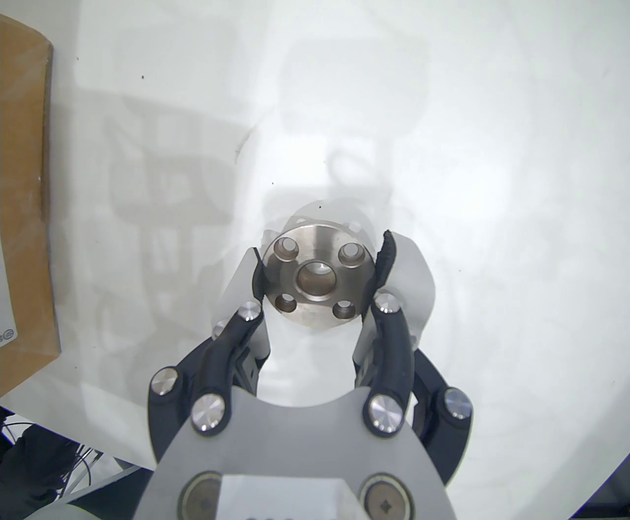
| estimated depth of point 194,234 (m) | 0.147 |
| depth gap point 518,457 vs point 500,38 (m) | 0.060 |
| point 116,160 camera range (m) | 0.141 |
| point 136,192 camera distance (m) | 0.145 |
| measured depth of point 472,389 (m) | 0.150 |
